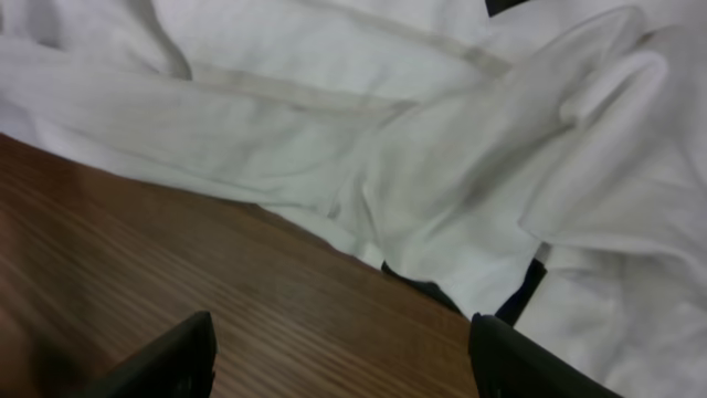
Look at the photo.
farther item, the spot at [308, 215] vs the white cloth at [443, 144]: spot at [308, 215]
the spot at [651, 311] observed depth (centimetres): 14.6
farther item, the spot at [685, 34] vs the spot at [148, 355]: spot at [685, 34]
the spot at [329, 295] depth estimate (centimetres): 19.8
